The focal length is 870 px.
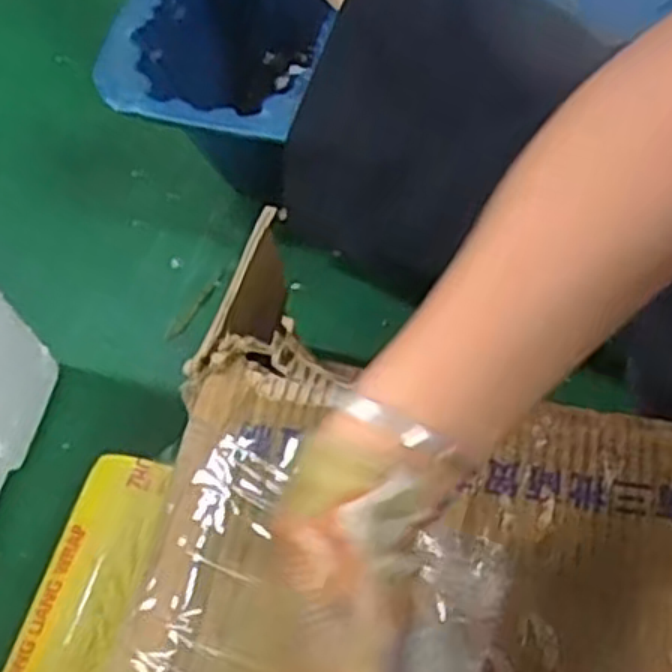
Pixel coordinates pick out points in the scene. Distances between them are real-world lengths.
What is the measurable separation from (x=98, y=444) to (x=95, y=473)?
0.317 feet

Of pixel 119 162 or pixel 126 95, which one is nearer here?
pixel 126 95

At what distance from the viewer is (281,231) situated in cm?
71.0

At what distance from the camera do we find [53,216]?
0.771 metres

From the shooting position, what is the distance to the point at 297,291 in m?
0.709

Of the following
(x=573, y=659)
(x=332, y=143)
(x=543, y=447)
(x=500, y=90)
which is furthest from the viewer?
(x=332, y=143)

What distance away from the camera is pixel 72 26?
87.8 cm

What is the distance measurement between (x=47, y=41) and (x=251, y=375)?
580 millimetres

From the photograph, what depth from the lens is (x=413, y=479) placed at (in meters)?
0.270

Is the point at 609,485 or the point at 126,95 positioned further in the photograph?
the point at 126,95

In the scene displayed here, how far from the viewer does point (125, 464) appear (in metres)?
0.560

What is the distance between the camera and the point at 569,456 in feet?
1.336

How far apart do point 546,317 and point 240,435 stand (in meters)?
0.194

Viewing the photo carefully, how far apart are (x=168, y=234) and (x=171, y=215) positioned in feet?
0.066

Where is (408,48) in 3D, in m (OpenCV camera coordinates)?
(0.047, -0.185, 0.549)

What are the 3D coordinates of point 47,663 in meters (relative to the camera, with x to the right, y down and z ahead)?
(-0.154, 0.177, 0.512)

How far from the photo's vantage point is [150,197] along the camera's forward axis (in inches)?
30.29

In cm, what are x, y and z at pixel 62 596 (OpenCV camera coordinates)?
(-15.3, 14.7, 53.2)

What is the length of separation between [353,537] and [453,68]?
0.360m

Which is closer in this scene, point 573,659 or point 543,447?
point 573,659

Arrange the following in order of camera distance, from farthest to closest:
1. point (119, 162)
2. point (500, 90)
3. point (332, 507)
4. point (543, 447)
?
point (119, 162) > point (500, 90) > point (543, 447) > point (332, 507)

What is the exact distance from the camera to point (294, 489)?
0.269 m
